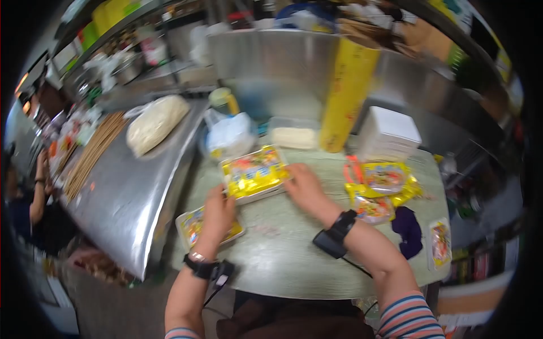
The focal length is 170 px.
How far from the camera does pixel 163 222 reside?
366 millimetres

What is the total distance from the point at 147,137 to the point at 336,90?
0.529 meters

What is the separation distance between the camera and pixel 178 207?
1.558 feet

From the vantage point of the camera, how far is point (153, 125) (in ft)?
1.390

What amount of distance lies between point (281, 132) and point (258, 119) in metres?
0.095

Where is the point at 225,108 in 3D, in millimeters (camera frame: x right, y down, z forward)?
(-137, -190, 512)

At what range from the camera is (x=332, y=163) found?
530 millimetres

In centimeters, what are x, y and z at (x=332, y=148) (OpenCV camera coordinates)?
(20.2, -6.6, 52.8)

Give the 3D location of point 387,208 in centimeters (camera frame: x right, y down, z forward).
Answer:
(33.9, 11.3, 40.5)

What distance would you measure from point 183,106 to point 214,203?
0.349m

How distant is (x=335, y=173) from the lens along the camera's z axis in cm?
51.2

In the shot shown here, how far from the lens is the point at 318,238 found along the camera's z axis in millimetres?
306

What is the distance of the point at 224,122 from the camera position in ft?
1.549

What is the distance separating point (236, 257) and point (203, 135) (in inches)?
14.13

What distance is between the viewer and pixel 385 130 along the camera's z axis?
394 millimetres

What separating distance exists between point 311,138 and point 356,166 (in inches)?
6.88

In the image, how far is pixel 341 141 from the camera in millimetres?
503

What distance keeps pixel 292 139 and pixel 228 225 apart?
1.149 ft
